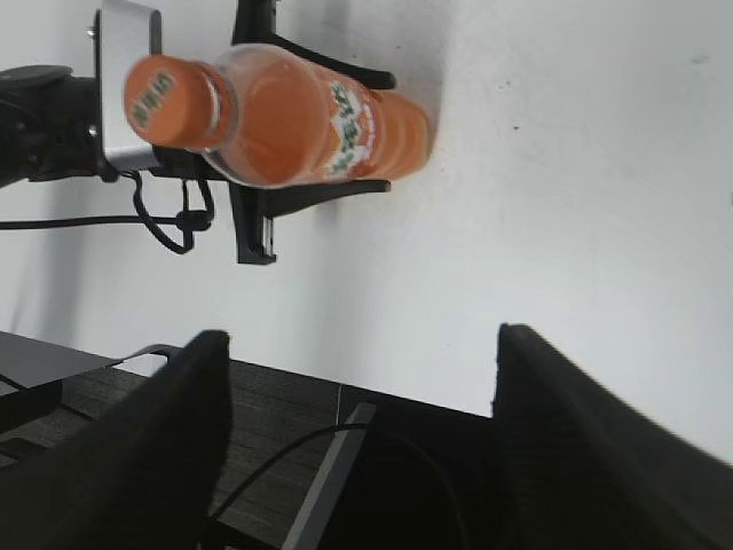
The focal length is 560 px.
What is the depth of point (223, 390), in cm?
11.4
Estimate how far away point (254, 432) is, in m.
1.335
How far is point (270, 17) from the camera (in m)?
0.330
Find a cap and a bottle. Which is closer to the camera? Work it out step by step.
Cap: at (179, 105), depth ≈ 18.8 cm
Bottle: at (273, 119), depth ≈ 22.1 cm
Depths: 18.8 < 22.1
Closer to the camera: cap
